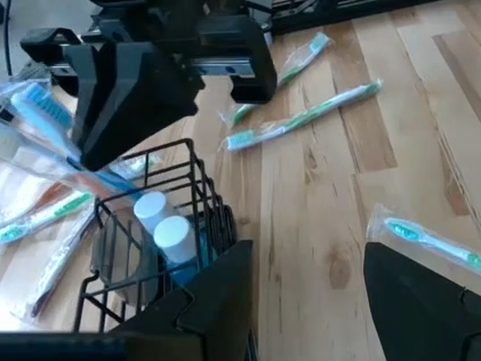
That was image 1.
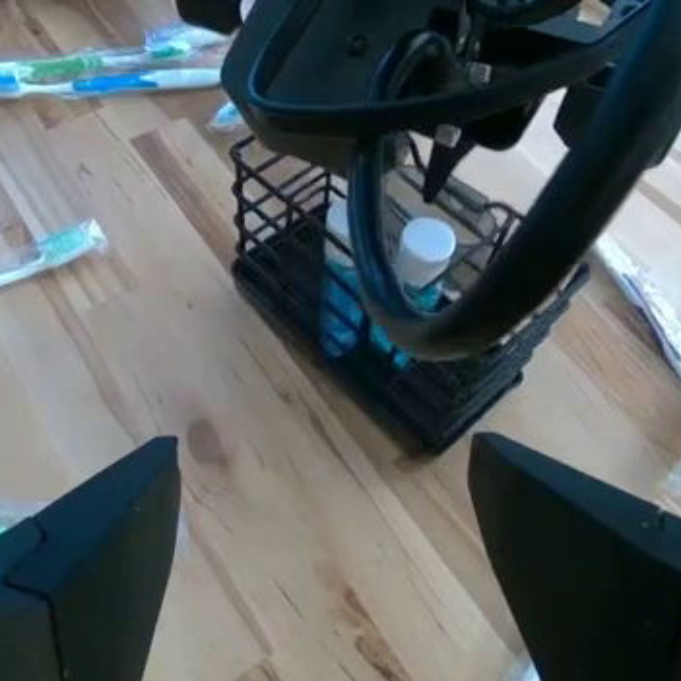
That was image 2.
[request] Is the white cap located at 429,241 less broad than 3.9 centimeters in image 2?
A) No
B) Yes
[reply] B)
